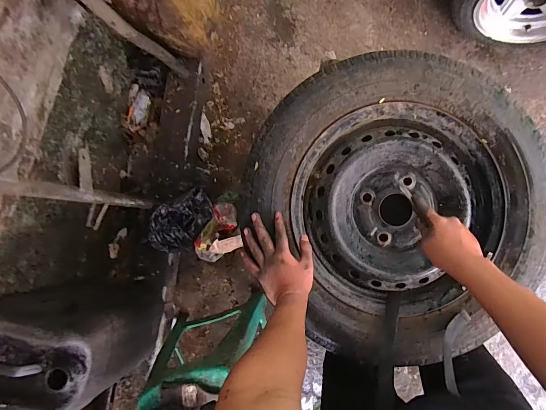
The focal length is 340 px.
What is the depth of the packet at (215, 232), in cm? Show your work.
Edge pixels: (216, 203), (216, 261)
True span: about 20.8 cm
Span in the image = 261 - 203 = 58 px
Distance = focal length * true span / span in the image = 340 * 20.8 / 58 = 121.9 cm
